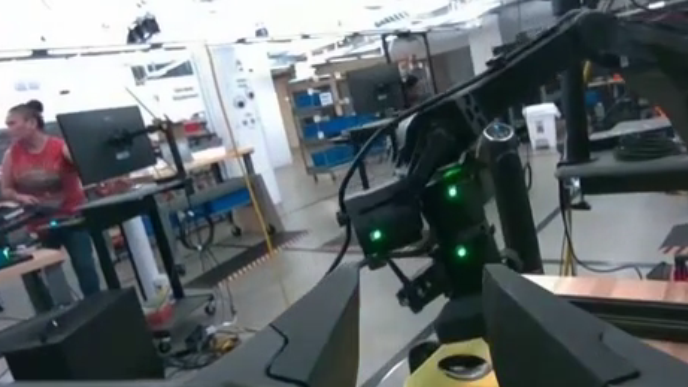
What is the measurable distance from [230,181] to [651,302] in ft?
14.56

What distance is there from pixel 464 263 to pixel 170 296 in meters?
3.47

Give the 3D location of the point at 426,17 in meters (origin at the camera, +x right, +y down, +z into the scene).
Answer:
(0.948, -2.018, 5.497)

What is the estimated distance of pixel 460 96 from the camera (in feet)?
1.45

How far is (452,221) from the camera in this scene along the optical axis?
46.7 cm

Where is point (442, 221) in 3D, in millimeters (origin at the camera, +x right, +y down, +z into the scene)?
(98, 28, 471)

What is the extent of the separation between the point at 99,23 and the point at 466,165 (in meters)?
5.68

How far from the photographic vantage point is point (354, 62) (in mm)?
5667

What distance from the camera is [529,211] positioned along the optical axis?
6.550 ft

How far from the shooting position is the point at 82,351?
2132 mm

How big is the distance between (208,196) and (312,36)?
2.38 m

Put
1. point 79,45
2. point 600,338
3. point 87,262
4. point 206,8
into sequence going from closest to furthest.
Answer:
point 600,338
point 87,262
point 79,45
point 206,8

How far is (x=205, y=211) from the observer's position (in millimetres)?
4406

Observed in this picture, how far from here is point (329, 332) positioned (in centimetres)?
7.1

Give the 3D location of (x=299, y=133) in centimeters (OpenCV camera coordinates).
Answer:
(-52.6, -71.8, 589.3)

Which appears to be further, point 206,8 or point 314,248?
point 206,8

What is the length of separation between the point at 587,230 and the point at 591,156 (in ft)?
8.12

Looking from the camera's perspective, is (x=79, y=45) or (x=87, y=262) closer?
(x=87, y=262)

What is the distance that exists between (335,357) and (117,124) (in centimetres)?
342.4

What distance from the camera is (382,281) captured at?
11.039ft

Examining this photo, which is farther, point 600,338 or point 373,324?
point 373,324

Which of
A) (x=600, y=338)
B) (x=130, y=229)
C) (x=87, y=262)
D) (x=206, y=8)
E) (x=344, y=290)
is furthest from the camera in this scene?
(x=206, y=8)

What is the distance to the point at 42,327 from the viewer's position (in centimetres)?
224.0
